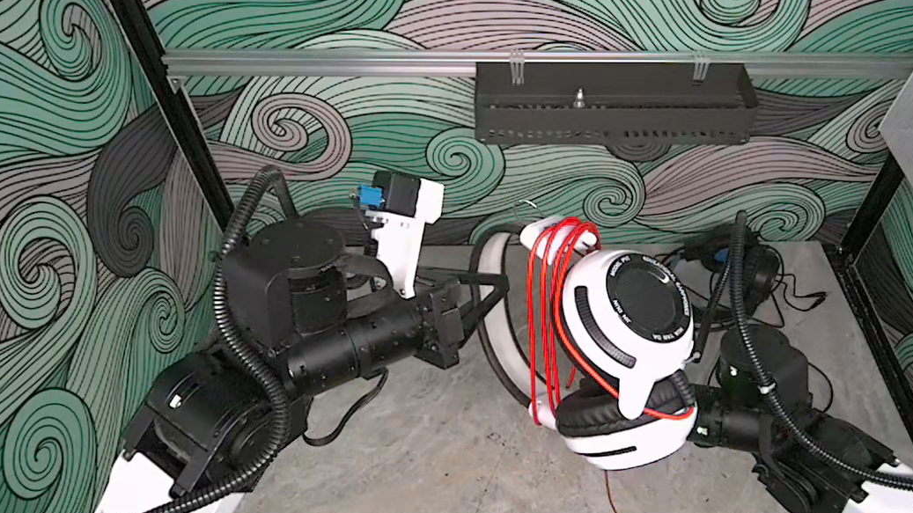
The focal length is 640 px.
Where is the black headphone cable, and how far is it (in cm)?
(821, 296), 117.6 cm
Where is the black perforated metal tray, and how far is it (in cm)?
(651, 104), 98.9 cm
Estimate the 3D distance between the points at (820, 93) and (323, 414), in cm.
95.9
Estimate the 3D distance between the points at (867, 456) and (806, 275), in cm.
76.4
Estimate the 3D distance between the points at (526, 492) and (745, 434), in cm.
41.7
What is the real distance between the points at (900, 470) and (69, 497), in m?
0.926
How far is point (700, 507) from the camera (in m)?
0.916
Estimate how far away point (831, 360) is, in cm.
109.0
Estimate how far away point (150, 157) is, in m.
0.993
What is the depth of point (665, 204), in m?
1.223
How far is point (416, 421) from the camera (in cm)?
100.6
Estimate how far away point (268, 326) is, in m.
0.383
